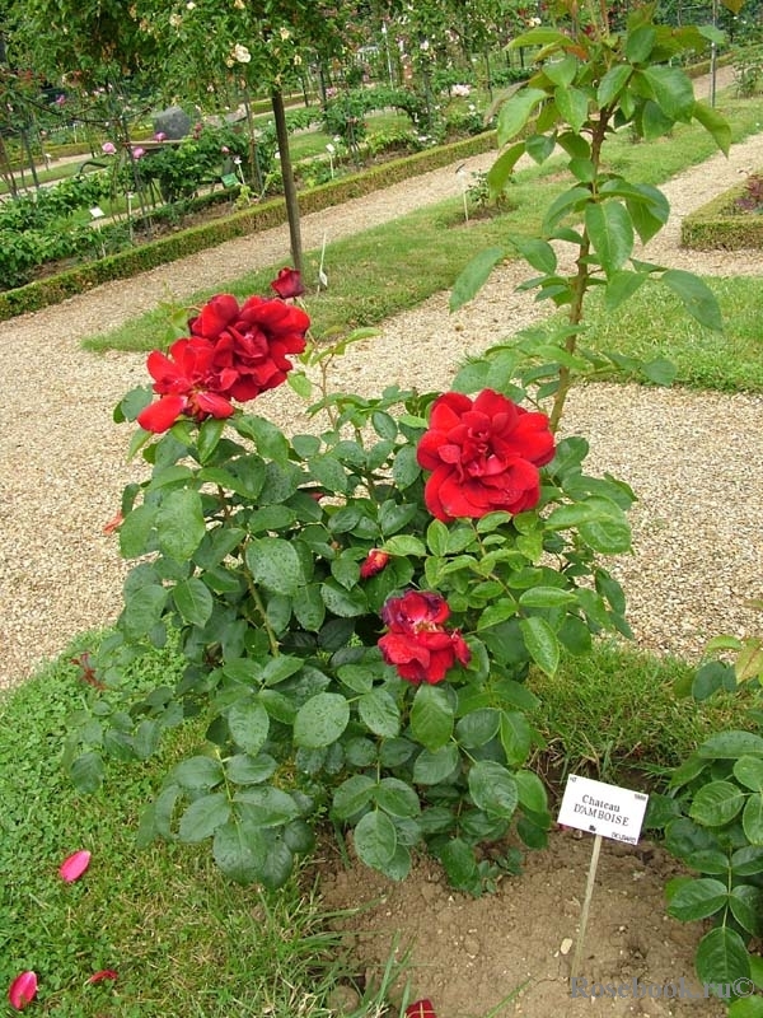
### What's the red rose flower at (483, 456)'s width, in centimeters? No need to be exact. Write numbers in words.
eleven centimetres

### Not the length, the width: how wide is the rose bush at (346, 606), in centimeters? No need to be exact. Write numbers in words.
forty-eight centimetres

### Okay, the thorny stem at (579, 278) versus the tree trunk at (288, 181): which one's closer to the camera?
the thorny stem

